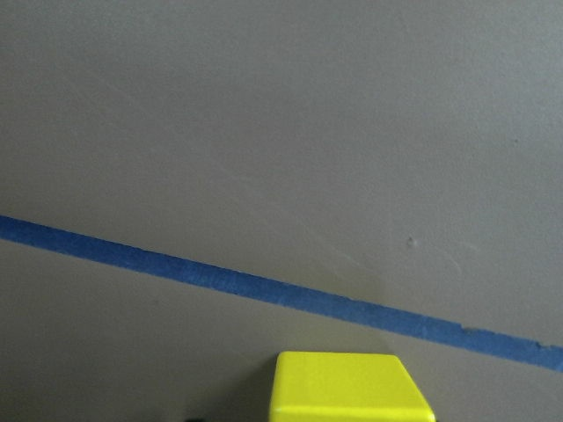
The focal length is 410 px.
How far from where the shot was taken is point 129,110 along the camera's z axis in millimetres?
172

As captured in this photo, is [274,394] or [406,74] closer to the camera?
[274,394]

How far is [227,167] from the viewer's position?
171 mm

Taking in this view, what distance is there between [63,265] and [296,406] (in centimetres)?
11.6

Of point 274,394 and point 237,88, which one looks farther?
point 237,88

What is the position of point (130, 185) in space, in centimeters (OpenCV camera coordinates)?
(-6.4, -1.2, 17.3)

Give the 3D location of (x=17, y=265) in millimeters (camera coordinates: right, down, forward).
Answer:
(-114, 23, 175)

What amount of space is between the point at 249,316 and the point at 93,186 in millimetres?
86

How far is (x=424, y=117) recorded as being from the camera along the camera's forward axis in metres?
0.166

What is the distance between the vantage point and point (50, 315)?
0.572 ft

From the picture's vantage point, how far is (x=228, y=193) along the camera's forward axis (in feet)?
0.560

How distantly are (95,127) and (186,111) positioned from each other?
0.039 meters

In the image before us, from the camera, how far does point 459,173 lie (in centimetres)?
16.6

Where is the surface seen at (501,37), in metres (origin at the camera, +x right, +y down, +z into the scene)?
(0.089, -0.071, 0.165)

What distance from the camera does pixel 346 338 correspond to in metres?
0.169

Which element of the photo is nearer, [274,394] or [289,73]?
[274,394]

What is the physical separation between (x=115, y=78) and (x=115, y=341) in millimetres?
111

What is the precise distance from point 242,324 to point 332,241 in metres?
0.051

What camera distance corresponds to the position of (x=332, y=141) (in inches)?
6.63

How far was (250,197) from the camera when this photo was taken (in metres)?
0.170

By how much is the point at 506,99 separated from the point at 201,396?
17.5cm
